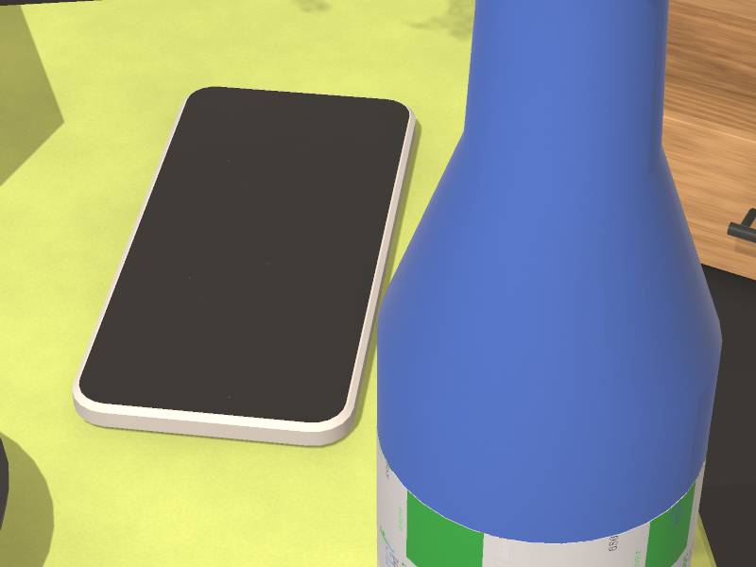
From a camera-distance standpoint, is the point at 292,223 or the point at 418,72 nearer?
the point at 292,223

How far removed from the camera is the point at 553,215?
0.993ft

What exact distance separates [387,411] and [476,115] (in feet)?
0.199

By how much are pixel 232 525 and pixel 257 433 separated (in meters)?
0.030

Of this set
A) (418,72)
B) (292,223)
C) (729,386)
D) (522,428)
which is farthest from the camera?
(729,386)

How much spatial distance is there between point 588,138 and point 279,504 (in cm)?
22.5

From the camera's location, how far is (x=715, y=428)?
4.926 feet

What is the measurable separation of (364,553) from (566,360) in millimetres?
185

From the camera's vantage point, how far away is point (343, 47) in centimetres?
66.9

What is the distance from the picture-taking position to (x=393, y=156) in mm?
604

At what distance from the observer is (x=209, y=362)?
528 mm

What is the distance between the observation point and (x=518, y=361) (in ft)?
1.022

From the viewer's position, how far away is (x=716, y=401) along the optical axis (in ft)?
5.007

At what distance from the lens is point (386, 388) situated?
0.335 meters

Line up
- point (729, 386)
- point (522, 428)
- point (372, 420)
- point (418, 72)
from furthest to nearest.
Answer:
point (729, 386) → point (418, 72) → point (372, 420) → point (522, 428)

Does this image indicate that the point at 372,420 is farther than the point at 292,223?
No

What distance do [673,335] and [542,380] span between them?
0.024 metres

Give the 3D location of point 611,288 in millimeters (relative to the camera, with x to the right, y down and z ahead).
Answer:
(37, 1, 308)

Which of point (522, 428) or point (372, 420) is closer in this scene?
point (522, 428)

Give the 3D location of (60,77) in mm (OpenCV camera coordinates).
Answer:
(-107, -69, 654)

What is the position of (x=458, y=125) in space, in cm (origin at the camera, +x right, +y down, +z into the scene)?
(2.6, -5.2, 63.2)

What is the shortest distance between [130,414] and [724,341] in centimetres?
112.3

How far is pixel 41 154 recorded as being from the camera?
61.9cm
